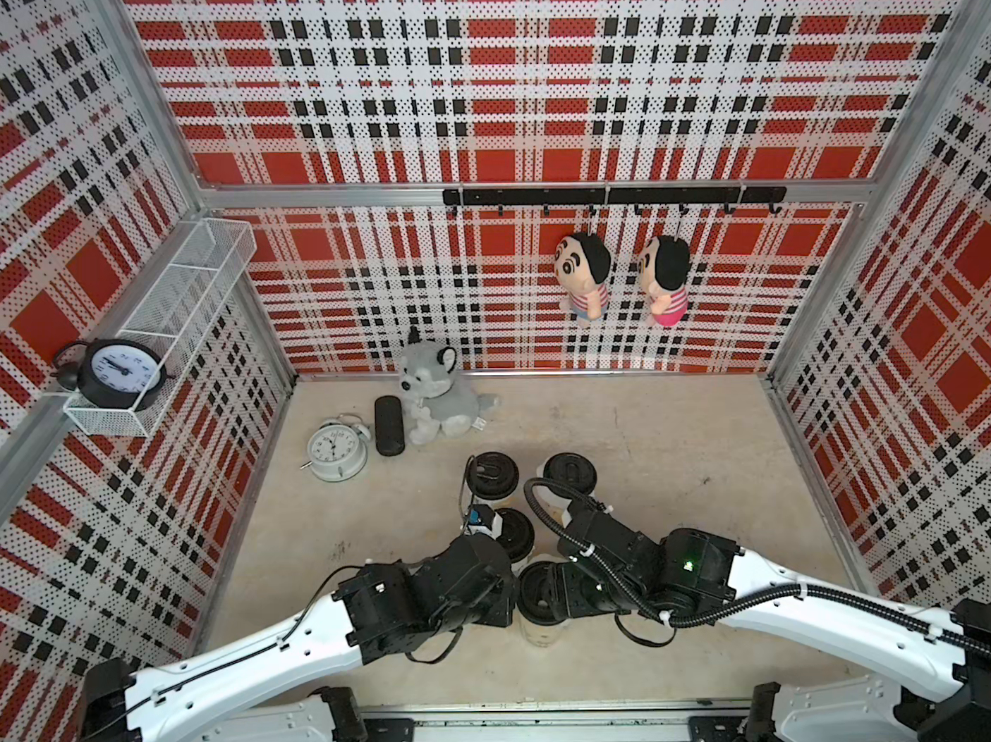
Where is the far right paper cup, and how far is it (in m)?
(538, 636), 0.856 m
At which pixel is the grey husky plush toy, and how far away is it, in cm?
(439, 402), 104.6 cm
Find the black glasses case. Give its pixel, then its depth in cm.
(388, 411), 115.1 cm
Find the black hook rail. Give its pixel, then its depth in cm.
(728, 197), 91.1 cm
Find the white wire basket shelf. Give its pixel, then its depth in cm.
(143, 363), 67.4 cm
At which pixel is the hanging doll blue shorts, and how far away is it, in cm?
(581, 258), 93.0 cm
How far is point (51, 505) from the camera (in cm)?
63.6
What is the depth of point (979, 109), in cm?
74.1
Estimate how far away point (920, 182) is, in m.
0.848
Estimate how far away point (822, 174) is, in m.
0.908
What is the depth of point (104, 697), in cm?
41.1
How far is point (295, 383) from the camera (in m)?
1.250
